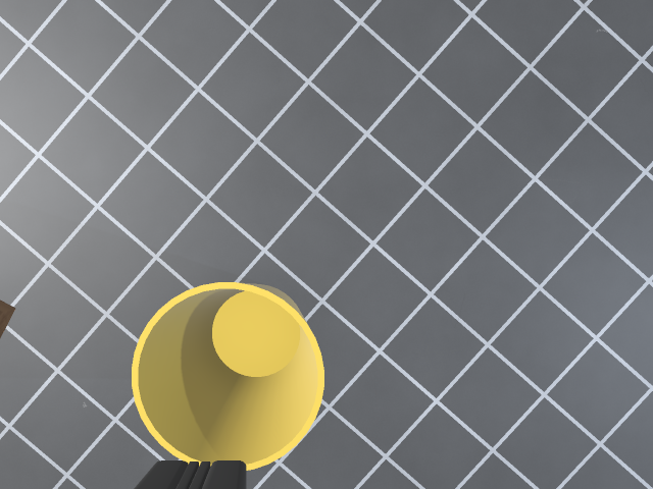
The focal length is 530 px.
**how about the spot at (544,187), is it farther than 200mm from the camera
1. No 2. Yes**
2

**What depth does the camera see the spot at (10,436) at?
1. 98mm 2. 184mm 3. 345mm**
3

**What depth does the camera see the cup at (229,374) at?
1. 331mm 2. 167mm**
1

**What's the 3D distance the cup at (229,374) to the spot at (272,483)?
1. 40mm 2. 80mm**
2

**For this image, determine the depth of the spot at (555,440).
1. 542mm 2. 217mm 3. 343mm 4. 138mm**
3

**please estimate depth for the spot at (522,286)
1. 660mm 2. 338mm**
2

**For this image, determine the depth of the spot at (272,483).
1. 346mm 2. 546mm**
1

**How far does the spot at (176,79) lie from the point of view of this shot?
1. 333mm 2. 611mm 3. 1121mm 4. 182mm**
1

